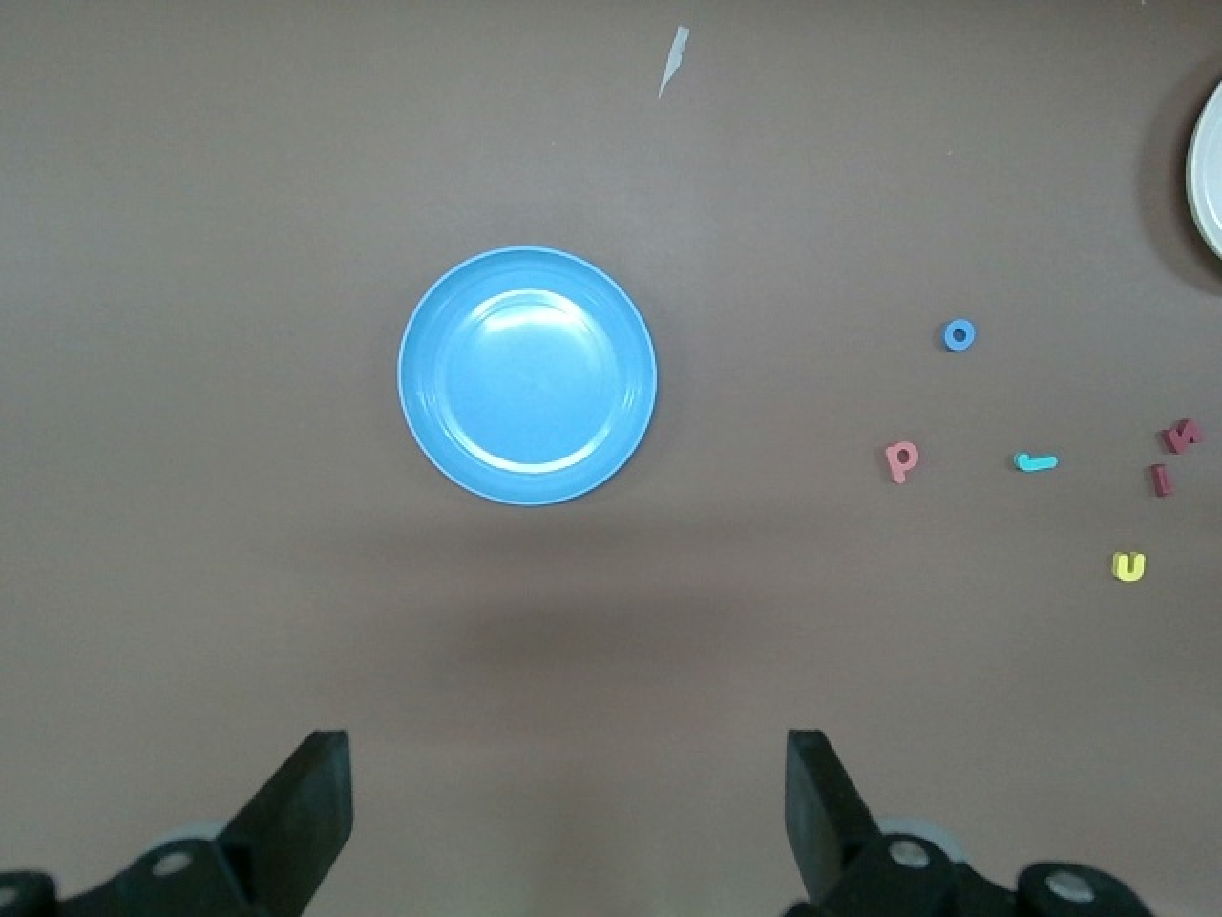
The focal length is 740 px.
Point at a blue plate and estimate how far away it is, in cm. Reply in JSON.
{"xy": [527, 367], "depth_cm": 58.4}
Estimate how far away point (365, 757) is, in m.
0.632
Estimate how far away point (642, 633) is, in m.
0.625
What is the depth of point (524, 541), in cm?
61.1
